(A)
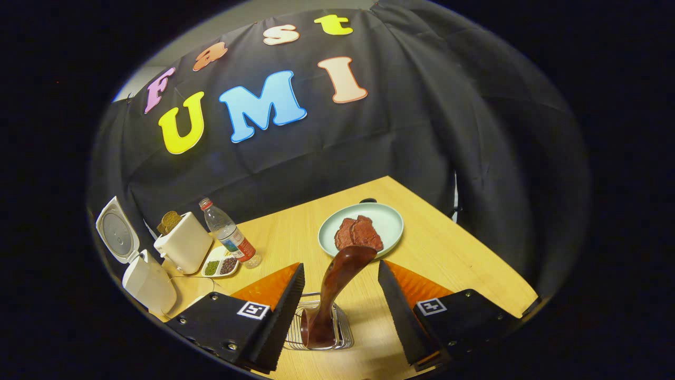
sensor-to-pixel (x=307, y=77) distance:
56.0 cm.
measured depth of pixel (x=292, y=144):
66.2 cm.
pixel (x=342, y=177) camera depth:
73.9 cm.
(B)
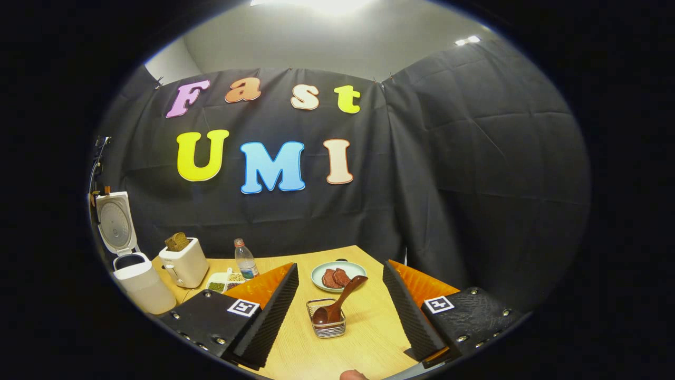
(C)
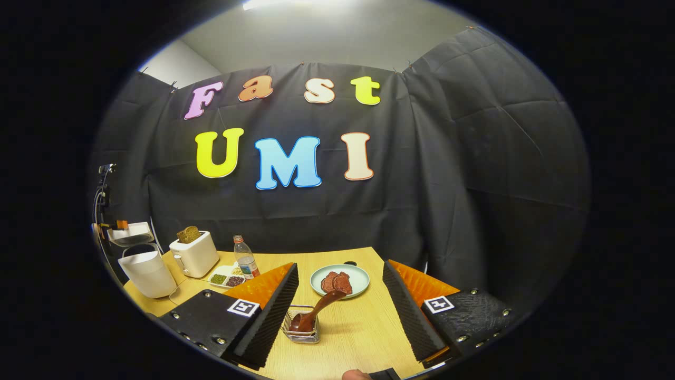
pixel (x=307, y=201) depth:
87.2 cm.
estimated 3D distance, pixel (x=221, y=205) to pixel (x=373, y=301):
91.4 cm.
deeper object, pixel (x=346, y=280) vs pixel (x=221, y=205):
Pixel (x=221, y=205).
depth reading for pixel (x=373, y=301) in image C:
38.0 cm.
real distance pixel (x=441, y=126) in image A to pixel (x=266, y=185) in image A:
81.7 cm.
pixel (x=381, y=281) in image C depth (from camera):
48.0 cm.
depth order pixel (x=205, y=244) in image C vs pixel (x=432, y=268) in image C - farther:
Pixel (x=432, y=268) in image C.
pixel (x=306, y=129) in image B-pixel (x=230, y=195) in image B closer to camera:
Pixel (x=230, y=195) in image B.
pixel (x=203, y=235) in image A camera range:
46.9 cm.
